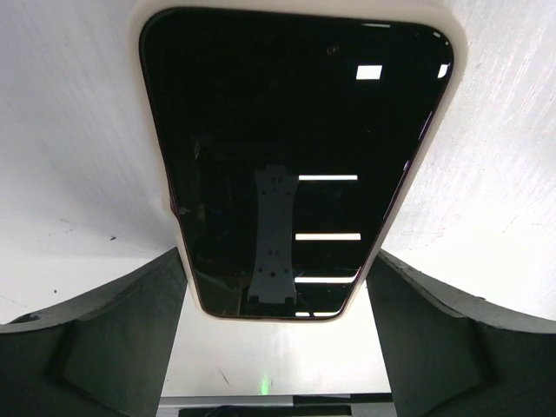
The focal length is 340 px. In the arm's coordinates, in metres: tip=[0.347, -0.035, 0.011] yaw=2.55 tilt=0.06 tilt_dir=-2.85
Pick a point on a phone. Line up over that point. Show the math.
Phone: at (292, 117)
Where the gripper would land: (276, 253)
Gap right in the picture ~ 0.004 m
Gap up in the picture ~ 0.076 m
Picture right, in the arm's axes = (cos(yaw), sin(yaw)) = (cos(2.55), sin(2.55)) = (-0.830, 0.558)
Picture up, in the arm's axes = (-sin(yaw), cos(yaw)) = (-0.558, -0.830)
Move = gap right * picture right + gap up * picture up = 0.004 * (-0.830, 0.558) + 0.076 * (-0.558, -0.830) = (-0.046, -0.061) m
Goal = tip + move = (0.347, -0.035) + (-0.046, -0.061) = (0.301, -0.096) m
Length of the move = sqrt((-0.046)**2 + (-0.061)**2) = 0.076 m
Already lined up (within 0.02 m)? 0.076 >= 0.02, so no
